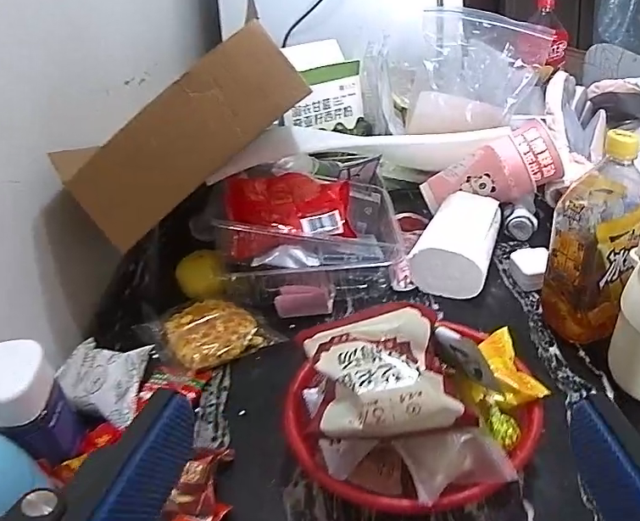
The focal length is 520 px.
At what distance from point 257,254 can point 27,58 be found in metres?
0.32

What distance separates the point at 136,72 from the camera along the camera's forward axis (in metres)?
0.74

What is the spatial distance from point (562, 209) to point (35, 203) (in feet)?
1.64

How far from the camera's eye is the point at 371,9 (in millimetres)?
969

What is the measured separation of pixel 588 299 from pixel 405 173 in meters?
0.37

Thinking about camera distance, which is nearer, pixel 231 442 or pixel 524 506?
pixel 524 506

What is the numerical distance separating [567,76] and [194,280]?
597 millimetres

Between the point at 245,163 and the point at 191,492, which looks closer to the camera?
the point at 191,492

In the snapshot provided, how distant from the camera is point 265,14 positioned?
3.188 ft

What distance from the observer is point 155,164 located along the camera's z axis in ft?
1.46

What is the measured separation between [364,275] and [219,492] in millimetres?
273

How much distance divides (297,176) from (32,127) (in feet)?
0.98

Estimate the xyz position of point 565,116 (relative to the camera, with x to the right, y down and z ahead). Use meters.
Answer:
(0.345, -0.205, 0.659)

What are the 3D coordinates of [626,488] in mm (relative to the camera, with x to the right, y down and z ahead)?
(54, 42, 76)

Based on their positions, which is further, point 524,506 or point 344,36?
point 344,36

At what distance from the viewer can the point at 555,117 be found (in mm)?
659

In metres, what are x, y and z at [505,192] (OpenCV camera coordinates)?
(0.227, -0.084, 0.608)

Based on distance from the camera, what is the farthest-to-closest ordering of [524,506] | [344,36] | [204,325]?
[344,36], [204,325], [524,506]

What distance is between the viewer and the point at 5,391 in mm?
321

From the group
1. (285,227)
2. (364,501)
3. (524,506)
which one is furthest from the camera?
(285,227)

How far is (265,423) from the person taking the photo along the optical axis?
420 millimetres

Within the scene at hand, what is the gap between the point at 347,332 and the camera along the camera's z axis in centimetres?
32.1

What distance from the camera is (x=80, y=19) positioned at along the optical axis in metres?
0.54
